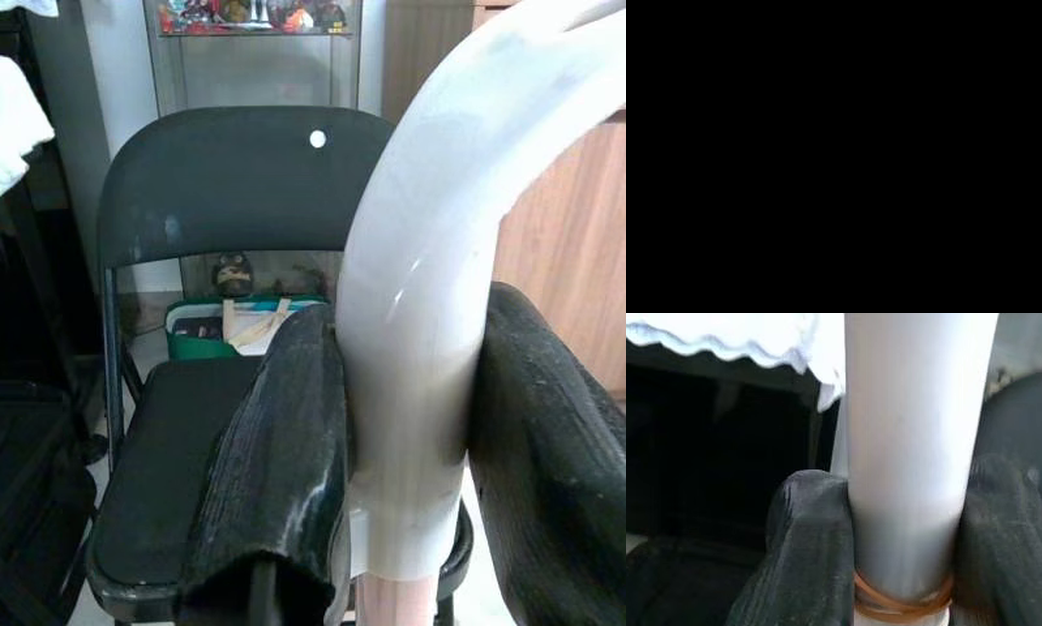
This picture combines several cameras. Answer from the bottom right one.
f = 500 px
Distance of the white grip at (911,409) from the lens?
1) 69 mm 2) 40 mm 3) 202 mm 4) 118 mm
1

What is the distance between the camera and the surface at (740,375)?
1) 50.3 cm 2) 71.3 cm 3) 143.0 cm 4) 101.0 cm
2

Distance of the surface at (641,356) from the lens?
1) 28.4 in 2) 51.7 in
1

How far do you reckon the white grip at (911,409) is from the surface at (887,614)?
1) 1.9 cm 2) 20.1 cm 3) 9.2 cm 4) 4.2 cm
4

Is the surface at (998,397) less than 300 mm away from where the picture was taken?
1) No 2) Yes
1

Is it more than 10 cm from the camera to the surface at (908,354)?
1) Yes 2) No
2

